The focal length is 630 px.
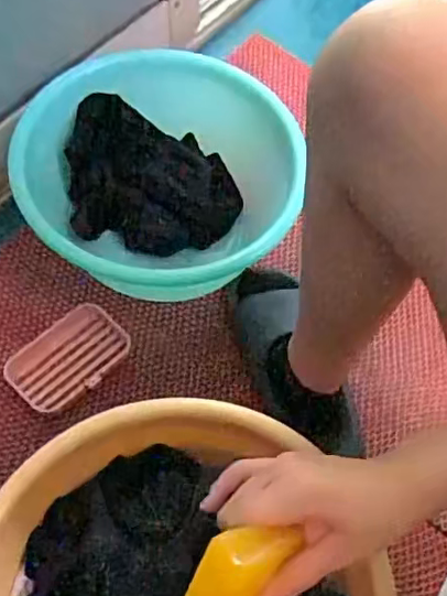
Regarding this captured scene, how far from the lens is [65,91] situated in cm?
76.8

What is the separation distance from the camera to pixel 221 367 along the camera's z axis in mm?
735

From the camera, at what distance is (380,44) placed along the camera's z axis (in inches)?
15.65

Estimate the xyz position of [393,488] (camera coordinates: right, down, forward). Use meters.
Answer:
(0.093, 0.105, 0.334)

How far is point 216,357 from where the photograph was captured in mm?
738

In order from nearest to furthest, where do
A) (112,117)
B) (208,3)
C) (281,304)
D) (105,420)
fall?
(105,420) < (281,304) < (112,117) < (208,3)

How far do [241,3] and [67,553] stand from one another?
81.6 centimetres

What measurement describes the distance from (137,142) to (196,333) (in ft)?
0.86

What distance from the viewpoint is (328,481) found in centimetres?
33.1

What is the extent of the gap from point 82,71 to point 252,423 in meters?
0.46

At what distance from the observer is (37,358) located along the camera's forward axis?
73.5 centimetres

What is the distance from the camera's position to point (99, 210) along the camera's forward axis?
83.0 cm

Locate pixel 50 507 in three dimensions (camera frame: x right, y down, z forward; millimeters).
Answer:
(-163, 197, 587)

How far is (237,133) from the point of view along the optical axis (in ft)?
2.75

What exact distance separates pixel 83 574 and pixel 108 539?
38mm

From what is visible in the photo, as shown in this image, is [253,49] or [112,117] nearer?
[112,117]

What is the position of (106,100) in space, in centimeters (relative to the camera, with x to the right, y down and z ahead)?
(-14.0, -23.5, 79.1)

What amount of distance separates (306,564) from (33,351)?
495 mm

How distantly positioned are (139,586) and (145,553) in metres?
0.03

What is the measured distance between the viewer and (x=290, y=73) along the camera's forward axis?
1.02m

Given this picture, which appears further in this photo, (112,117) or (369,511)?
(112,117)

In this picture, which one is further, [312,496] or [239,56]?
[239,56]

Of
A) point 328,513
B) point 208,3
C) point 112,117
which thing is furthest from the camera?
point 208,3
